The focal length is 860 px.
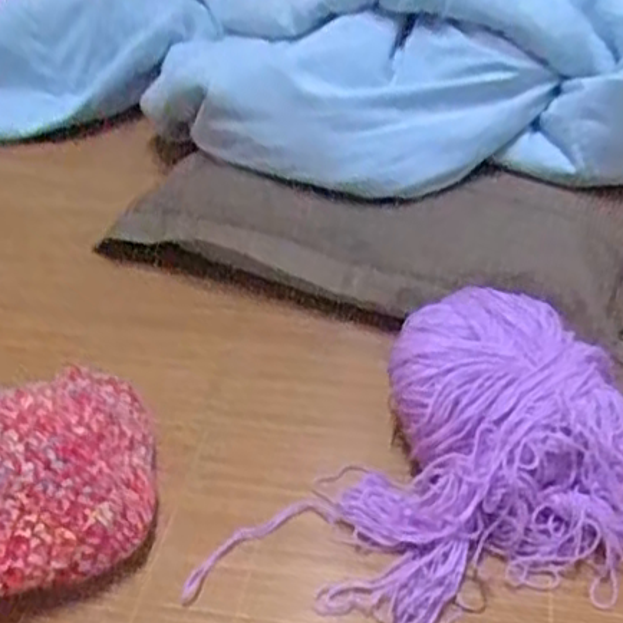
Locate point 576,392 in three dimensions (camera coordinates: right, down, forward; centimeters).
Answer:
(16.3, 5.0, 52.3)

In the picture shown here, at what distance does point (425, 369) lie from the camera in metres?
0.554

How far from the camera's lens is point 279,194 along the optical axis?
709 millimetres

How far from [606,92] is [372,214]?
8.27 inches

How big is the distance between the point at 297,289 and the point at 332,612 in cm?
28.9

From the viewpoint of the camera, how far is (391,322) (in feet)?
2.281

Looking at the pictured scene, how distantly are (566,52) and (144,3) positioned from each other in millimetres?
533

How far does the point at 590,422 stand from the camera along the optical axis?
51.4cm

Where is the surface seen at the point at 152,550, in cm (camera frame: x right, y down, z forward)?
(-9.8, 14.7, 52.9)

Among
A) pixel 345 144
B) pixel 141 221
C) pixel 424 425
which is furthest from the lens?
pixel 141 221

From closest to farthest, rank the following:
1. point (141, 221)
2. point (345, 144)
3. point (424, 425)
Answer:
point (424, 425) → point (345, 144) → point (141, 221)

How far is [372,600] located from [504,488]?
0.104m

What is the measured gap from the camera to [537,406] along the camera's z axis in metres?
0.518

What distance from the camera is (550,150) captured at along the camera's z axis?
708mm

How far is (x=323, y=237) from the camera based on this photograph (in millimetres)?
695

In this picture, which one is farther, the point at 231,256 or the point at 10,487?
the point at 231,256

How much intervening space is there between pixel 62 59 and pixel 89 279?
15.50 inches

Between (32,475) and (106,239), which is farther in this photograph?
(106,239)

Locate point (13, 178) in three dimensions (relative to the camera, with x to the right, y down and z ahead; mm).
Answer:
(-296, -131, 895)

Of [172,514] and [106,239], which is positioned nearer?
[172,514]

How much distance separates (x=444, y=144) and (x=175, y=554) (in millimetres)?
374

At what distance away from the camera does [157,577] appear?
20.36 inches

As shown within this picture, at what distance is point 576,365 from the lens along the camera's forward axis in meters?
0.545
